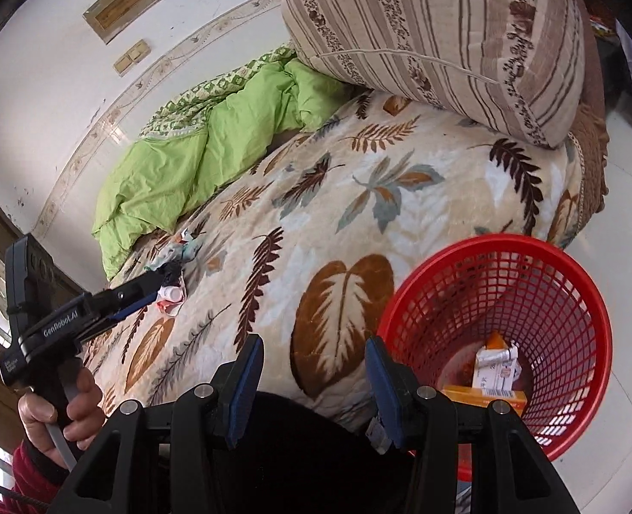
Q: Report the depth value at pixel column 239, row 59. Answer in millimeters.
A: about 830 mm
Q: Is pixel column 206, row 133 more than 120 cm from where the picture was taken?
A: no
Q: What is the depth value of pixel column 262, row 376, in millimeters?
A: about 266 mm
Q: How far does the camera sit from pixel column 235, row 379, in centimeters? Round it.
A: about 8 cm
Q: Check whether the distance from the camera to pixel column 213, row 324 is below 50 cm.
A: yes
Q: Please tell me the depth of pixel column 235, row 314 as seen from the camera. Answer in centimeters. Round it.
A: about 33 cm
